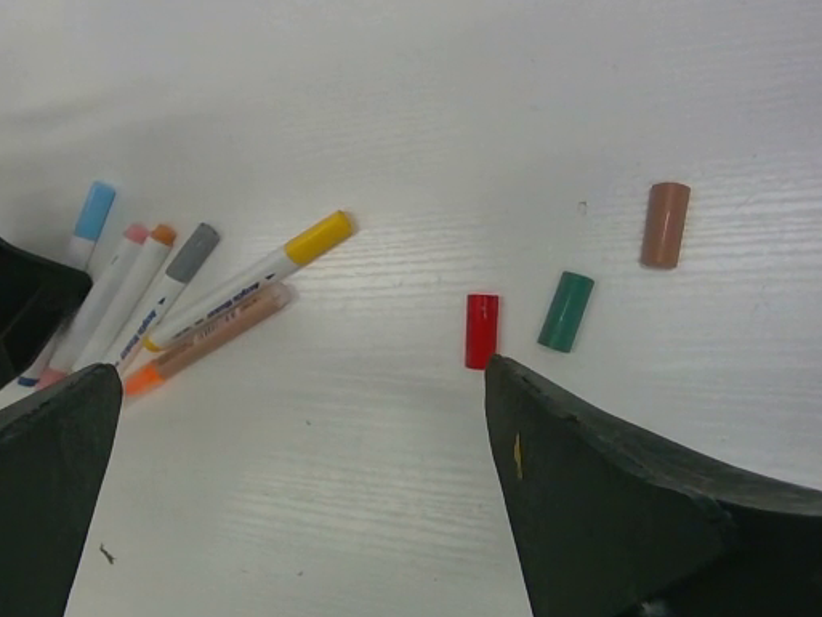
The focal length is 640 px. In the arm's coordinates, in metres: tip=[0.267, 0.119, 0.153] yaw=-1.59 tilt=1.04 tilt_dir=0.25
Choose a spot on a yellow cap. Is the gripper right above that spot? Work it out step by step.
Yellow cap: at (319, 236)
Spot straight below the gripper: (438, 367)
Gap right in the picture ≈ -0.048 m
Gap up in the picture ≈ 0.058 m
Picture right, in the arm's axes = (cos(yaw), sin(yaw)) = (cos(-1.59), sin(-1.59)) = (-0.019, -1.000)
Picture up, in the arm's axes = (-sin(yaw), cos(yaw)) = (1.000, -0.019)
Move = gap right · picture right + gap up · picture up = -0.048 · (-0.019, -1.000) + 0.058 · (1.000, -0.019) = (0.059, 0.047) m
Target = tip + move = (0.267, 0.119) + (0.059, 0.047) = (0.326, 0.166) m
Distance to move = √(0.059² + 0.047²) = 0.075 m
Lined up (within 0.02 m)? 0.075 ≥ 0.02, so no
